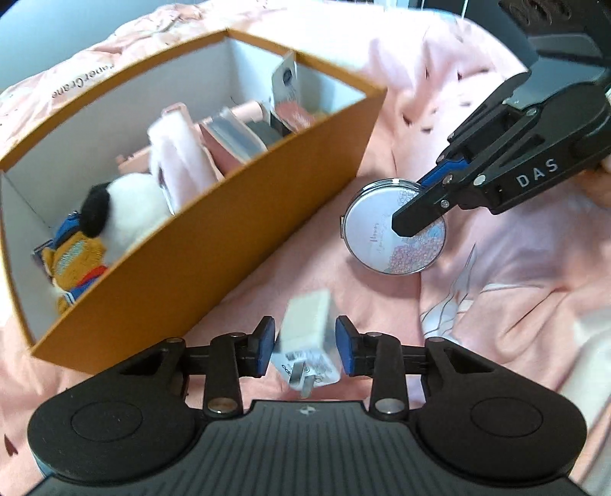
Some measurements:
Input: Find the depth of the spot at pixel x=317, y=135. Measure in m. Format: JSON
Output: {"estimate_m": 0.151}
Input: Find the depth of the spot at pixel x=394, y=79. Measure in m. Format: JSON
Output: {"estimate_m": 0.279}
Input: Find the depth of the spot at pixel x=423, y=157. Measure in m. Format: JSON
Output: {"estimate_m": 0.231}
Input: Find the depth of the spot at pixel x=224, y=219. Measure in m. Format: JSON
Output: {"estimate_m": 0.138}
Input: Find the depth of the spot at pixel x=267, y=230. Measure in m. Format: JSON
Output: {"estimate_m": 0.186}
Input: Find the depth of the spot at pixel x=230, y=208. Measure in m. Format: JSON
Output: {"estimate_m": 0.135}
